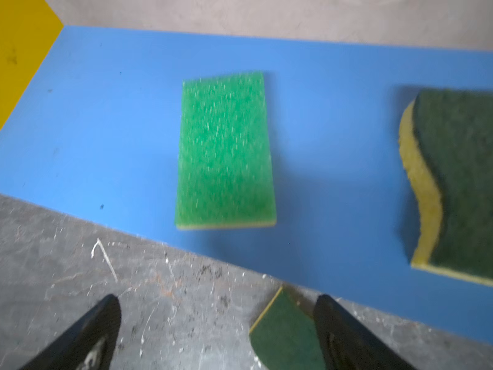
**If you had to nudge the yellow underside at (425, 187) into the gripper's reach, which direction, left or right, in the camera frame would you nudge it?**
left

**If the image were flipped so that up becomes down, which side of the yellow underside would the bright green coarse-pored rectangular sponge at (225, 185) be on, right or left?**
left

